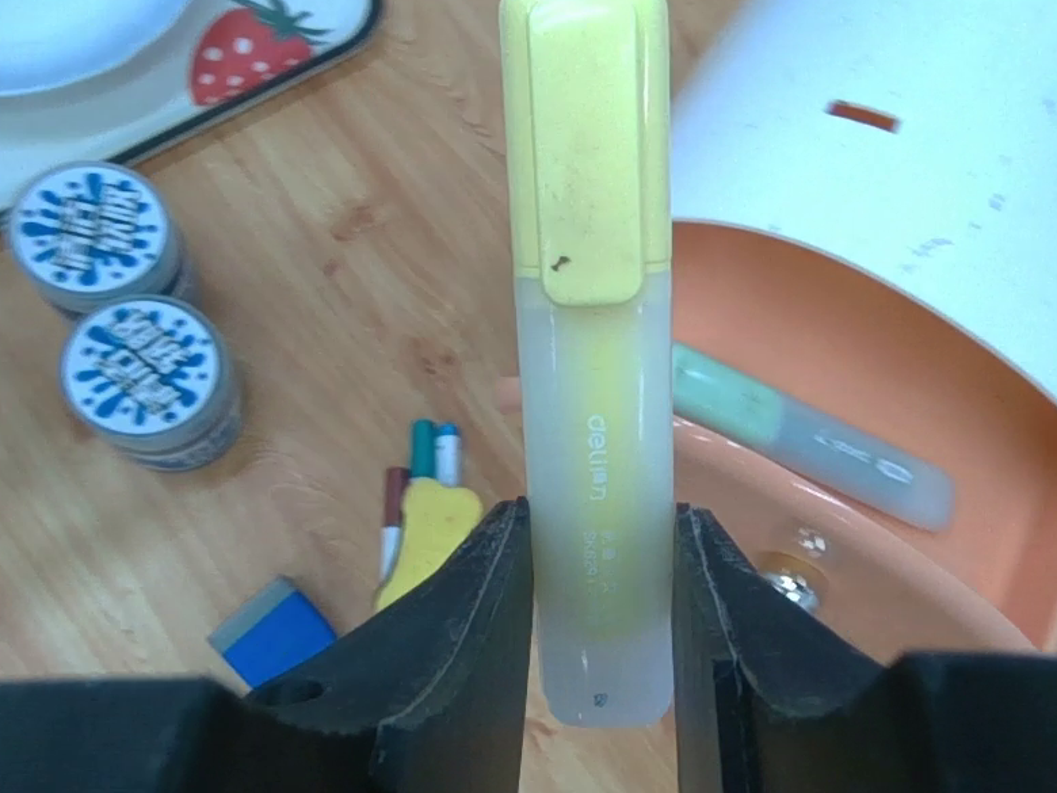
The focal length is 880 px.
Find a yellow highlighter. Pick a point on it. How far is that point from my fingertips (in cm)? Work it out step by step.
Where the fingertips would meet: at (593, 522), depth ≈ 14.9 cm
Yellow highlighter: at (582, 15), depth ≈ 11.4 cm
Forward = object depth − fingertip depth = 11.4 − 14.9 = -3.5 cm
Right of the fingertips ≈ -0.1 cm
Down from the fingertips ≈ -7.0 cm
Total distance = √(forward² + right² + down²) = √((-3.5)² + (-0.1)² + (-7.0)²) = 7.8 cm
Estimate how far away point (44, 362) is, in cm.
41.6
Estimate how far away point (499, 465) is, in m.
0.464
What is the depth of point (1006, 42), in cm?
29.1
